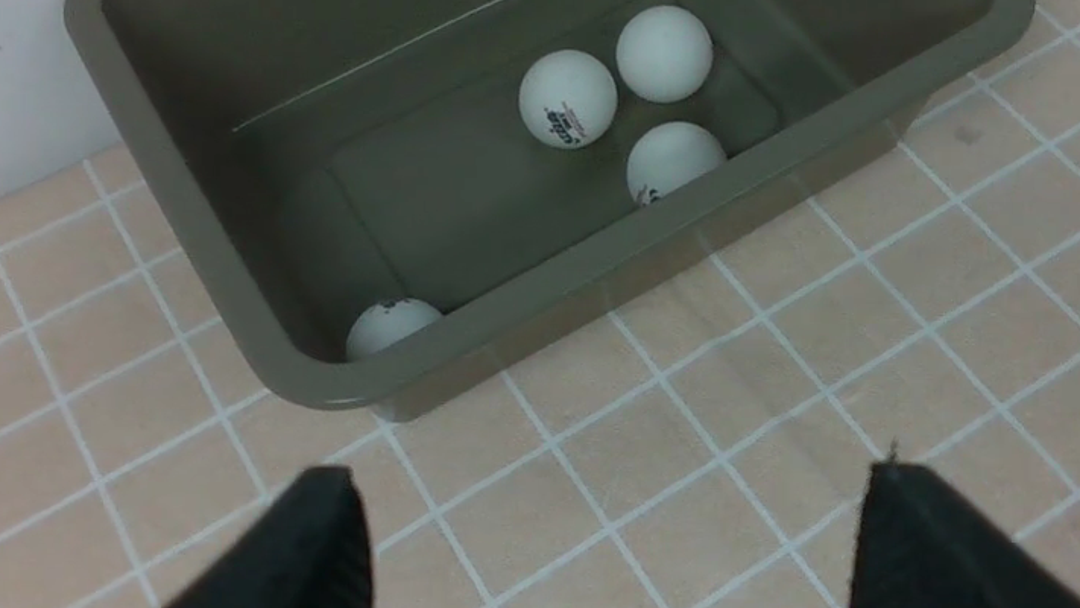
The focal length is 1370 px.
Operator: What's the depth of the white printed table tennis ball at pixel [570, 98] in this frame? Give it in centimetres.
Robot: Approximately 54.5 cm.
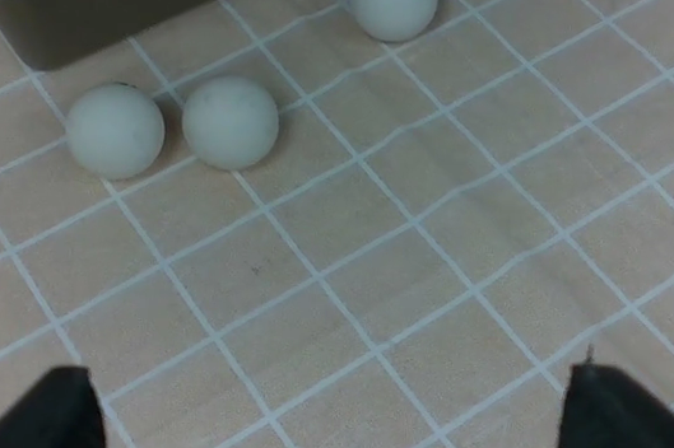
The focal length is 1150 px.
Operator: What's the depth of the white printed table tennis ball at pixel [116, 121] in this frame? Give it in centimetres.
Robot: Approximately 45.6 cm.
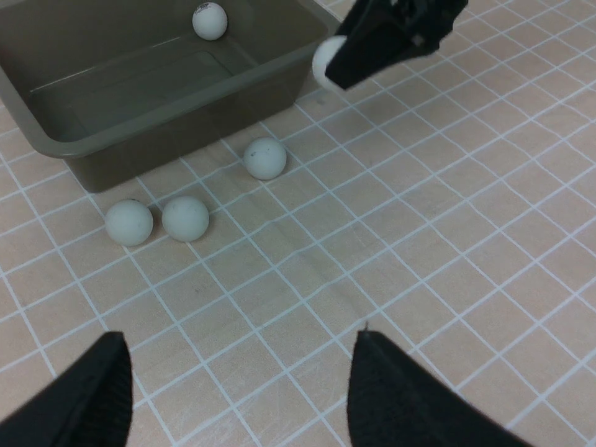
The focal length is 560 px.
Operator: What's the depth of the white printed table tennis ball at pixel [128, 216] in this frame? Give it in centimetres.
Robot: Approximately 45.7 cm.
